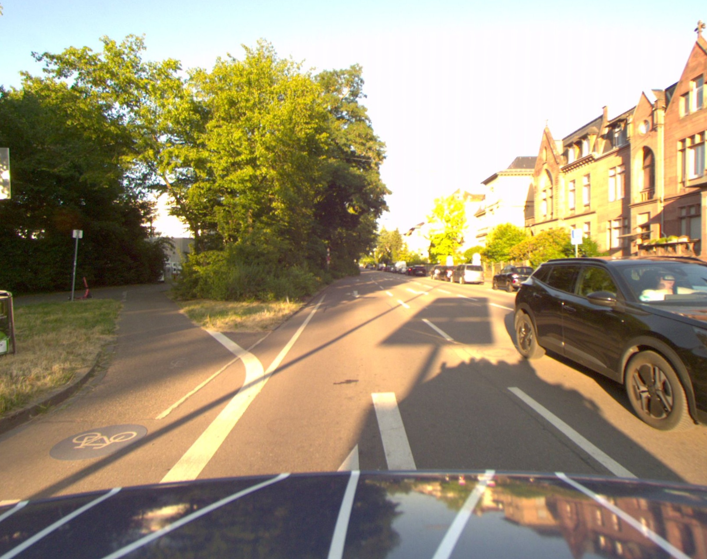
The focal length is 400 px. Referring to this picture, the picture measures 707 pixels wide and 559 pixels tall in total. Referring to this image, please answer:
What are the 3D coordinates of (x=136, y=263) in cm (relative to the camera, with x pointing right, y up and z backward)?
(-1590, 118, -2921)

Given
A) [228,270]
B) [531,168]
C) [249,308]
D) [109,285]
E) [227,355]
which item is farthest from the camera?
[531,168]

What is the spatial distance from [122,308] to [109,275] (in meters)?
14.0

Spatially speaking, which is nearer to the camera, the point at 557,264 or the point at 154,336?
the point at 154,336

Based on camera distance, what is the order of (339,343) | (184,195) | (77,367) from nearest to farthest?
(77,367)
(339,343)
(184,195)

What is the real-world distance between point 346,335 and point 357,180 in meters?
23.2

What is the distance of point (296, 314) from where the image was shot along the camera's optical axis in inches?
532

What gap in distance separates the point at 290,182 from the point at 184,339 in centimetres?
1048

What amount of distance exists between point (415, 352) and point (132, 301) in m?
15.9

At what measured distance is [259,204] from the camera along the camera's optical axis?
1946cm

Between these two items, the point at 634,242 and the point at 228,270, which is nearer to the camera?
the point at 228,270

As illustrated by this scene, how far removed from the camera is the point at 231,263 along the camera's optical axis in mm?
16411

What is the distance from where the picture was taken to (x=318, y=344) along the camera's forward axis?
8.53 metres

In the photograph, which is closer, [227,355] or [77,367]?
[77,367]

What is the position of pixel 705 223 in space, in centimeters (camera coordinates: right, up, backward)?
(1807, 290, -2027)

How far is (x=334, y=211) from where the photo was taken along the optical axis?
128ft

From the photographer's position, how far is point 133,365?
6.93 metres

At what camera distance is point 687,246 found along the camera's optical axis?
23.6m

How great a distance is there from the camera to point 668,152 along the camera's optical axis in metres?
24.9

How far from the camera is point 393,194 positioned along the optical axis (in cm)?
2989

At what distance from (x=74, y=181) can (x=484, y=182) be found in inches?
2035

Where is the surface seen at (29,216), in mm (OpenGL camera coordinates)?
(-14286, 2768, -17548)

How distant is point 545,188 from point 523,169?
1369cm
